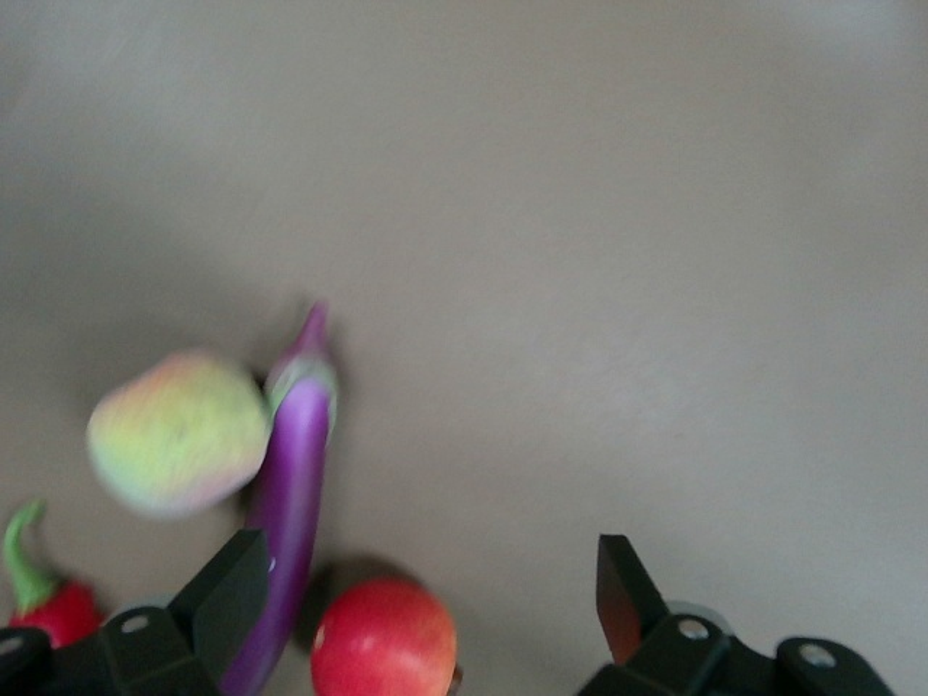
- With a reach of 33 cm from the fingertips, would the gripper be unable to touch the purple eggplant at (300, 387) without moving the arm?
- nope
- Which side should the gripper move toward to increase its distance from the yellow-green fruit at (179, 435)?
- right
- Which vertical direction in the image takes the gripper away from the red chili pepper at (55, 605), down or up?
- up
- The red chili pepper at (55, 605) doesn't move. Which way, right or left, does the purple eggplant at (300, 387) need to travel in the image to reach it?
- left
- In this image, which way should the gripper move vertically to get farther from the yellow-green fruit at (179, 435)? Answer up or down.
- down
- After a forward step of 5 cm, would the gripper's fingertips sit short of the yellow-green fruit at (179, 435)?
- yep
